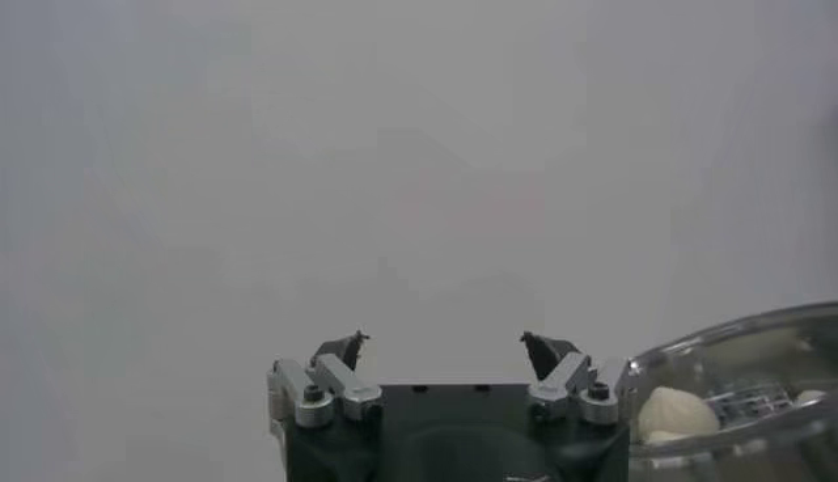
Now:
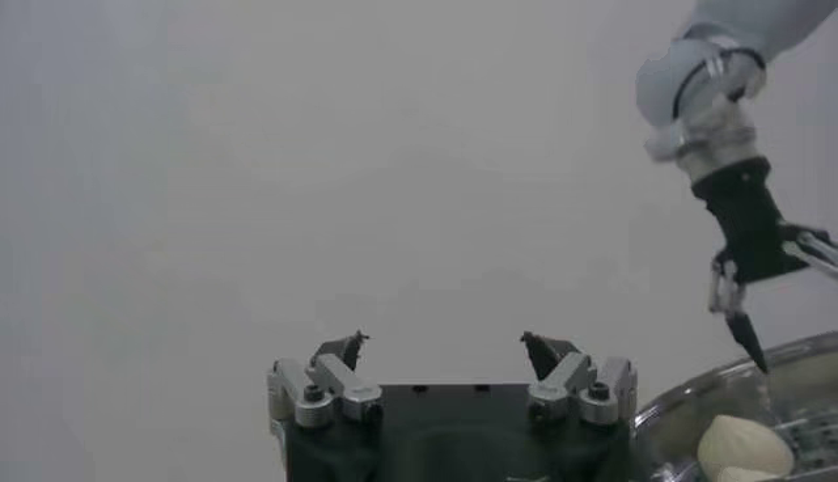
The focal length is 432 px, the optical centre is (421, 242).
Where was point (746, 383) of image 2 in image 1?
[686, 359]
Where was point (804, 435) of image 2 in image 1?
[731, 405]
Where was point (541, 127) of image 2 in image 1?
[516, 107]
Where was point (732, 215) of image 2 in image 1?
moved
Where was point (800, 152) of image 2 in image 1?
[761, 145]
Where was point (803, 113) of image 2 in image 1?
[767, 107]
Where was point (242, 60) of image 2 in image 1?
[216, 22]
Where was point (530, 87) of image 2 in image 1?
[508, 66]
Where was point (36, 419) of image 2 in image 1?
out of view
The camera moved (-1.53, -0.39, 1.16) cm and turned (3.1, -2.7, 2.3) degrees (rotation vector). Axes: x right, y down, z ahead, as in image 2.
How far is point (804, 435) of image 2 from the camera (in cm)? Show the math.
Same point in image 1: (731, 405)
Lens distortion: small
Corrected for the turn = (731, 405) rotated by (-3.1, 2.7, -2.3) degrees = (778, 425)
Parallax in x = 778 − 804 = -26 px
Pixels from centre = 778 − 421 = 357 px
Depth = (focal length × move right − pixels from centre × move ahead) ÷ parallax = (432 × (-1.53) − 357 × 1.16) ÷ (-26) = (-660.96 − 414.12) ÷ (-26) = -1075.08 ÷ (-26) = 41.3 cm
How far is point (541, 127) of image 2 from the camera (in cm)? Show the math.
Same point in image 1: (516, 107)
Lens distortion: small
Corrected for the turn = (516, 107) rotated by (-3.1, 2.7, -2.3) degrees = (531, 127)
Parallax in x = 531 − 541 = -10 px
Pixels from centre = 531 − 421 = 110 px
Depth = (focal length × move right − pixels from centre × move ahead) ÷ parallax = (432 × (-1.53) − 110 × 1.16) ÷ (-10) = (-660.96 − 127.6) ÷ (-10) = -788.56 ÷ (-10) = 78.9 cm
